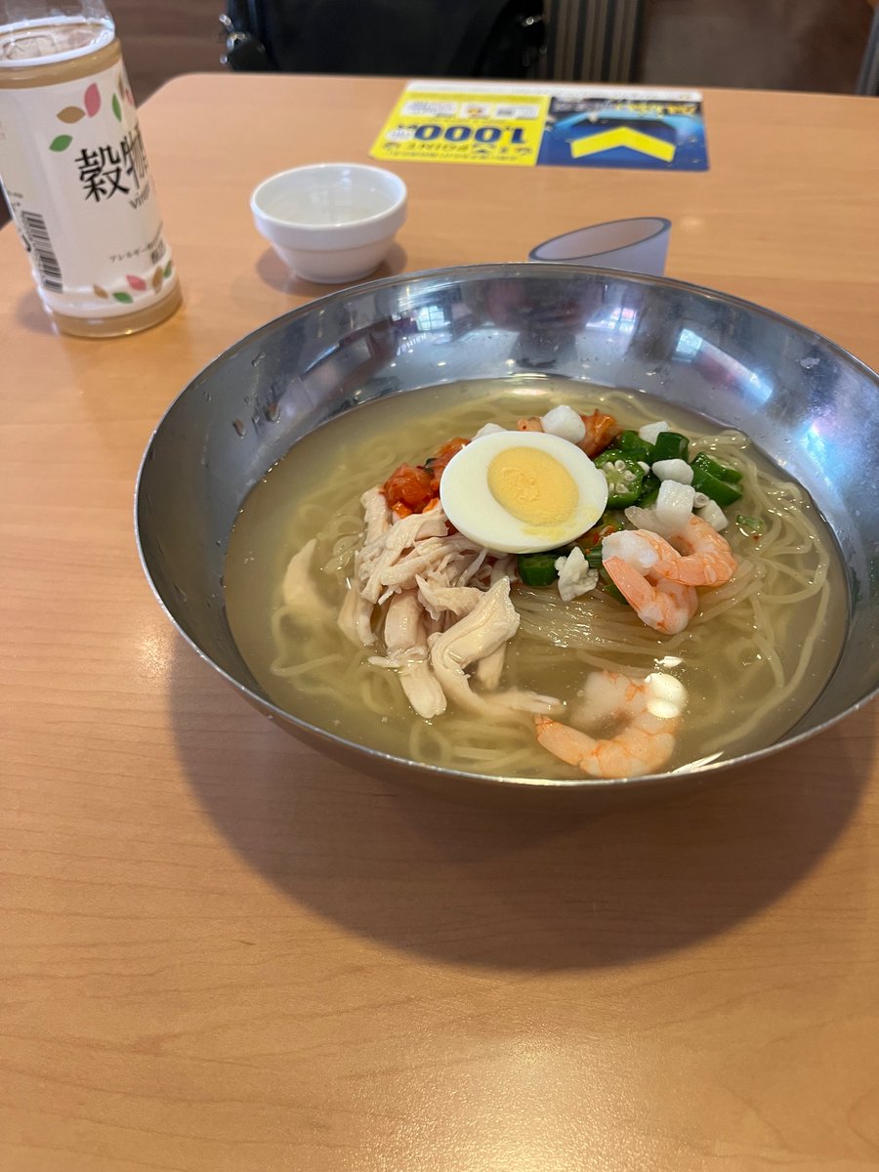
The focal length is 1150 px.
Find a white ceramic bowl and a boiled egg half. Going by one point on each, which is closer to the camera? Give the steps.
White ceramic bowl: at (330, 218), depth: about 57.1 cm
Boiled egg half: at (522, 491), depth: about 41.0 cm
Depths: 41.0 < 57.1
Answer: boiled egg half
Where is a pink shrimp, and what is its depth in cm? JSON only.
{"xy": [635, 733], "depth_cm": 35.1}
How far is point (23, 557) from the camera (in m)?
0.42
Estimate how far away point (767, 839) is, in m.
0.34
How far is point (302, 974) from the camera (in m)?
0.32
